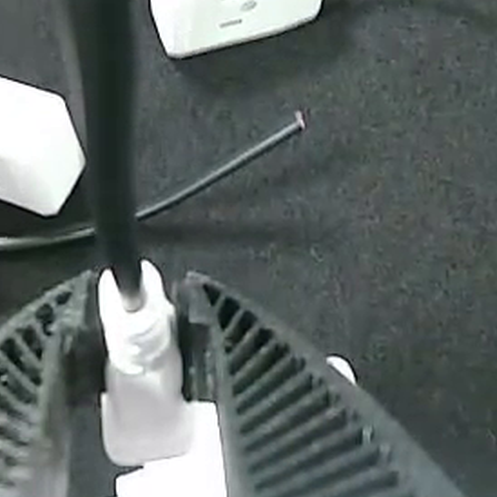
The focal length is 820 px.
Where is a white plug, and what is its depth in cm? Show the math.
Position in the image: (144, 396)
Opposite edges: (105, 363), (180, 361)
Size in the image = √((180 − 105)² + (363 − 361)²) = 75 px
Actual size ≈ 1.1 cm
Distance = focal length × actual size ÷ size in the image = 820 × 1.1 ÷ 75 = 12.0 cm
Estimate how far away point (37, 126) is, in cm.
19.9
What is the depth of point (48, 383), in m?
0.103
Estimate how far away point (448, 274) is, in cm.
20.5
